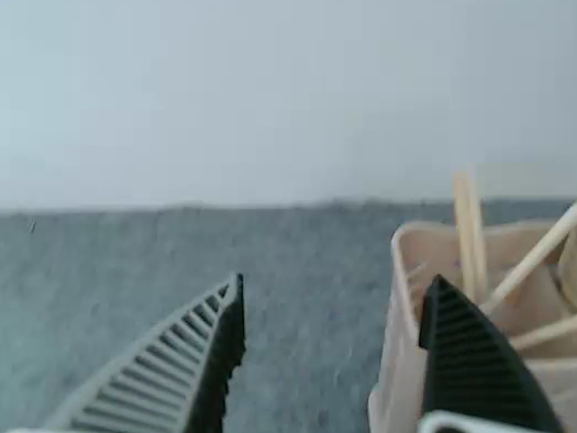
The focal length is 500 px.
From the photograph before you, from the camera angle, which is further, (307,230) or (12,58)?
(307,230)

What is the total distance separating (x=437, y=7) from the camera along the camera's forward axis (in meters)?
0.366

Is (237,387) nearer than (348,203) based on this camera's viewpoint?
Yes

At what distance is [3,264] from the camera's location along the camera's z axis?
1.486 ft

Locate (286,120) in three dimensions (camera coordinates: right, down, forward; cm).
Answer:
(-0.2, -8.3, 42.5)

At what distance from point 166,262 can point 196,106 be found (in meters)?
0.142

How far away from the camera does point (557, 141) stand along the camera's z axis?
45.0 cm

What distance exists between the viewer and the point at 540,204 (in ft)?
1.606

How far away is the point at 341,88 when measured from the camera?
0.407m

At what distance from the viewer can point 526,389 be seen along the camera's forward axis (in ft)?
0.279

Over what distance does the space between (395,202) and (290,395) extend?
0.230 m

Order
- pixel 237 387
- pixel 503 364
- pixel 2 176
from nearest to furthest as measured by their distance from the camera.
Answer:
pixel 503 364 → pixel 237 387 → pixel 2 176

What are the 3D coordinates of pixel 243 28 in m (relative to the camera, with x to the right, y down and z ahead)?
(-0.034, -0.142, 0.371)

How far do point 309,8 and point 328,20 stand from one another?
17mm

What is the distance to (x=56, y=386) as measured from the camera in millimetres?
357

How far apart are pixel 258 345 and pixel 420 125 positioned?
0.232 meters

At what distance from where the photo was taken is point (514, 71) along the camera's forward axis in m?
0.404

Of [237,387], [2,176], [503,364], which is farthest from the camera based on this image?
[2,176]

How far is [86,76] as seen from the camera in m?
0.387

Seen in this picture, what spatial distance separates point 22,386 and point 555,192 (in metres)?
0.491

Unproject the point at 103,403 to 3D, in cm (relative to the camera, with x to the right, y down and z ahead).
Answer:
(-3.0, 3.1, 8.3)
